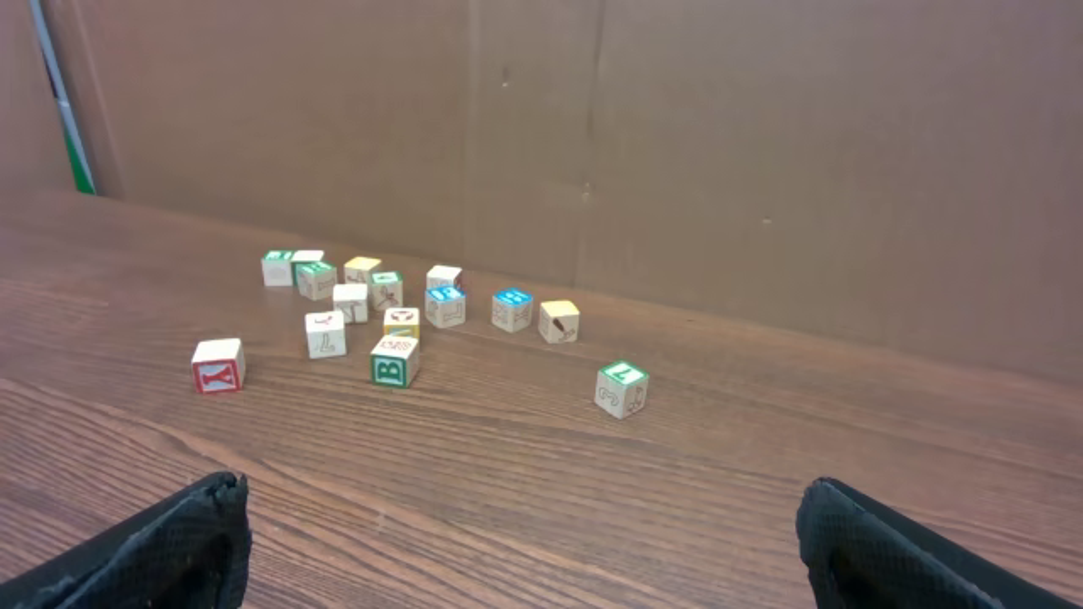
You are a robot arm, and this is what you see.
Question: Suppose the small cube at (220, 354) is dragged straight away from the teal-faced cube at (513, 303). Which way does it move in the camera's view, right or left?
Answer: Left.

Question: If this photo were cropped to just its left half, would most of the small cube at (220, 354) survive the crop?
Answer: Yes.

